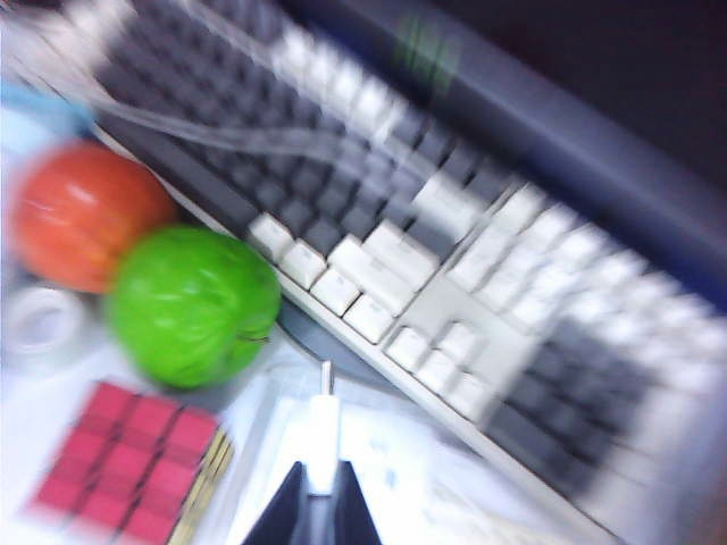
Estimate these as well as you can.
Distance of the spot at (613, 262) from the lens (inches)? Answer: 11.4
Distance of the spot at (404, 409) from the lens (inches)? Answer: 11.3
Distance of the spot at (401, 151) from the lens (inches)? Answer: 12.3
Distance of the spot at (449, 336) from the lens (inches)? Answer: 10.9
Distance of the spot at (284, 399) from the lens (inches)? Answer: 11.2
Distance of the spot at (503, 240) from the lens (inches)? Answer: 11.6
